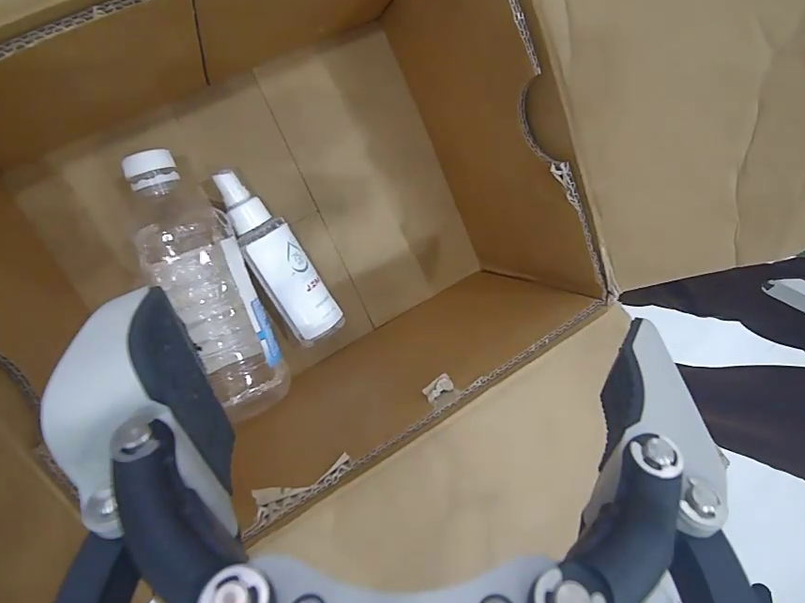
how far between the cardboard box at (x=434, y=84) and the spray bottle at (x=284, y=272)
Tell me briefly.
Answer: Straight line: 17.5 centimetres.
Tell me how wide the spray bottle is. Tell me briefly.
Answer: About 3.8 centimetres across.
Estimate depth: the spray bottle. Tell me briefly.
Answer: Somewhere near 31.9 centimetres.
